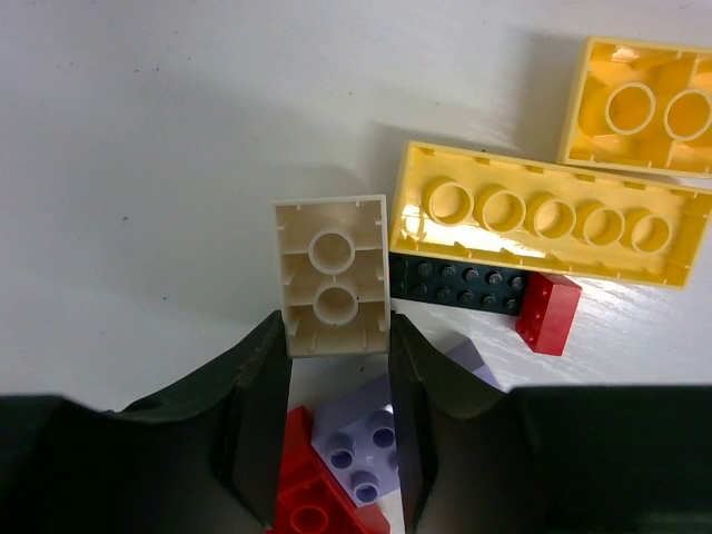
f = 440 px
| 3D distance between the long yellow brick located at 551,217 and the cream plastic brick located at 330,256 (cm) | 6.7 |
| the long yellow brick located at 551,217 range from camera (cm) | 13.0 |
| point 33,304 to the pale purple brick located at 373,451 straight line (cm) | 12.7 |
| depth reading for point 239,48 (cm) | 12.9 |
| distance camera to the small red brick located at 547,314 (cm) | 13.5 |
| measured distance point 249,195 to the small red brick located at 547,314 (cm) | 10.1 |
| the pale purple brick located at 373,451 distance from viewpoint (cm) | 14.1 |
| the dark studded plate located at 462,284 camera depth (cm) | 14.3 |
